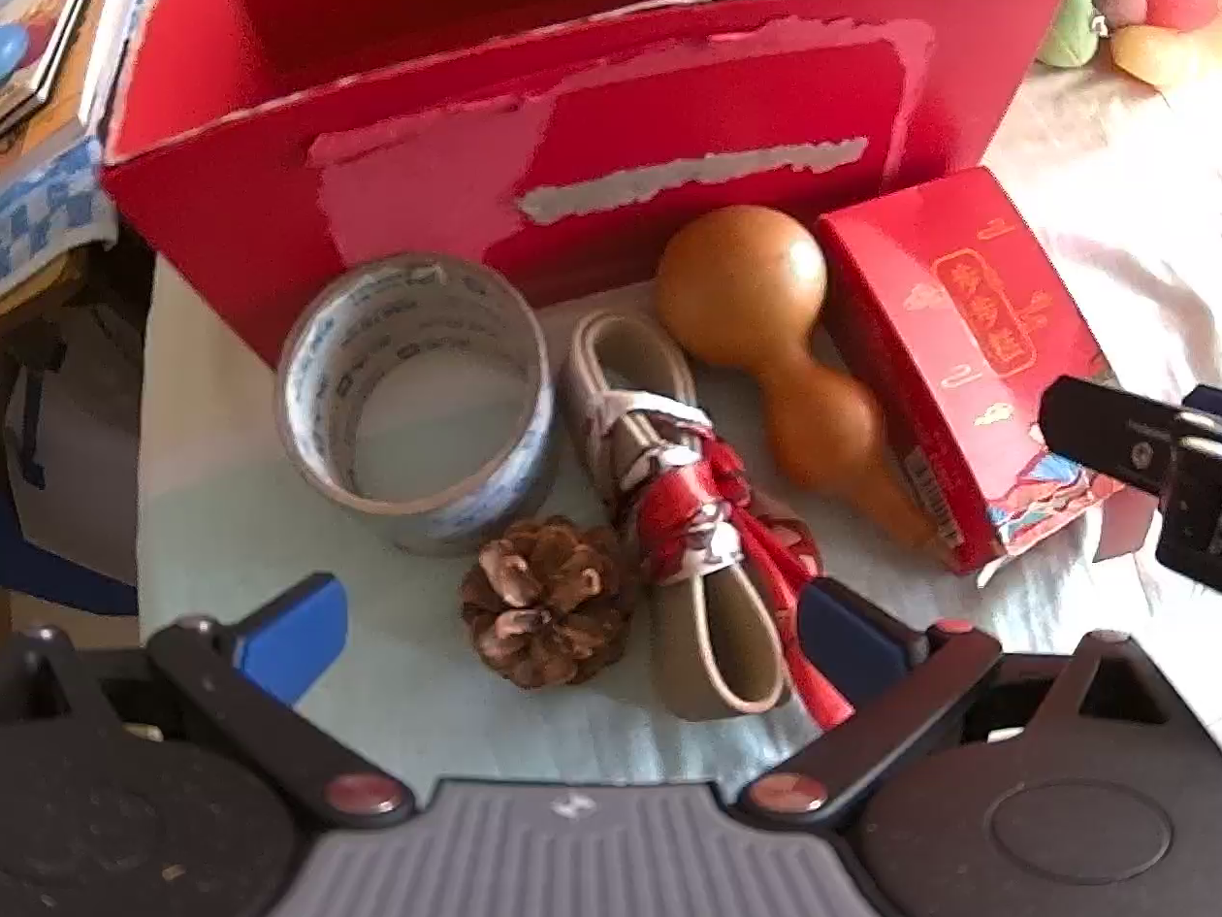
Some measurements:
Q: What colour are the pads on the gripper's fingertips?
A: Blue.
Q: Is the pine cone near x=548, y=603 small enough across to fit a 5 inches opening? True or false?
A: True.
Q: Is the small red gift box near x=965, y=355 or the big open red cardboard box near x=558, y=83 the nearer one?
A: Out of the small red gift box near x=965, y=355 and the big open red cardboard box near x=558, y=83, closest to the camera is the big open red cardboard box.
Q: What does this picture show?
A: A gripper is held over a pale surface with a roll of tape, a pine cone, a tied-up strap, a gourd and a small box, in front of a larger open box.
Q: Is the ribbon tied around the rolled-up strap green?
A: No, it's red and white.
